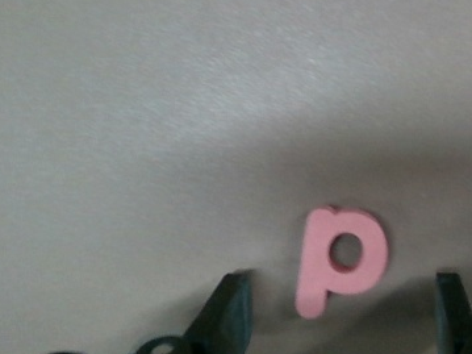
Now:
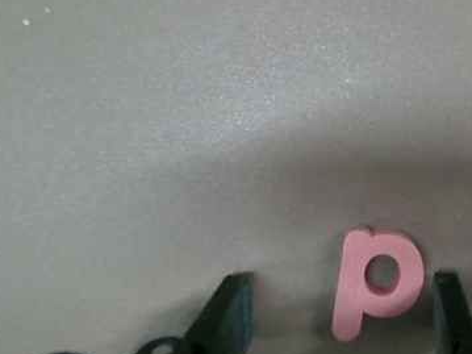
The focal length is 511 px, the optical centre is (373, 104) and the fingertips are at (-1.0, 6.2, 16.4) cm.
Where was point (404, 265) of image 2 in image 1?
[367, 243]
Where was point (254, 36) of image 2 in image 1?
[218, 17]
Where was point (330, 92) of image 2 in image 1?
[296, 73]
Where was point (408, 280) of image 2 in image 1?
[371, 258]
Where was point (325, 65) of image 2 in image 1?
[288, 45]
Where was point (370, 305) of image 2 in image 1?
[333, 283]
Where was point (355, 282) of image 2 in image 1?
[318, 260]
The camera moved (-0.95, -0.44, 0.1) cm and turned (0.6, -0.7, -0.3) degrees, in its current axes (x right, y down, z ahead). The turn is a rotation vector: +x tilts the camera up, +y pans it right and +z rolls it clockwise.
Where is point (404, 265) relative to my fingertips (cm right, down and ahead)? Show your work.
Match in image 1: (367, 243)
Lens distortion: small
With the camera's turn undone = (367, 243) rotated by (-0.6, 0.7, 0.3) degrees = (372, 249)
Disparity in x = 372 - 404 = -32 px
Pixels from centre = 372 - 373 = -1 px
Depth = (focal length * move right - pixels from centre * move ahead) / disparity = (511 * (-0.95) - (-1) * 0.1) / (-32) = (-485.45 - (-0.1)) / (-32) = -485.35 / (-32) = 15.2 cm
Right of the camera = (x - centre x) * depth / focal length = (404 - 373) * 15.2 / 511 = 0.9 cm
Down from the camera = (y - centre y) * depth / focal length = (265 - 104) * 15.2 / 511 = 4.8 cm
Offset = (right, down, depth) - fingertips = (0.9, 4.8, 15.2) - (-1.0, 6.2, 16.4) = (1.9, -1.4, -1.2) cm
If I closed now, would that point be between the fingertips? maybe
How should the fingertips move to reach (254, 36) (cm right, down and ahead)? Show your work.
Match in image 1: (218, 17)
Lens distortion: small
With the camera's turn undone = (218, 17) rotated by (-0.6, 0.7, 0.3) degrees = (225, 22)
Disparity in x = 225 - 254 = -29 px
Pixels from centre = 225 - 373 = -148 px
Depth = (focal length * move right - pixels from centre * move ahead) / disparity = (511 * (-0.95) - (-148) * 0.1) / (-29) = (-485.45 - (-14.8)) / (-29) = -470.65 / (-29) = 16.2 cm
Right of the camera = (x - centre x) * depth / focal length = (254 - 373) * 16.2 / 511 = -3.8 cm
Down from the camera = (y - centre y) * depth / focal length = (36 - 104) * 16.2 / 511 = -2.2 cm
Offset = (right, down, depth) - fingertips = (-3.8, -2.2, 16.2) - (-1.0, 6.2, 16.4) = (-2.8, -8.4, -0.2) cm
If I closed now, would that point be between the fingertips? no
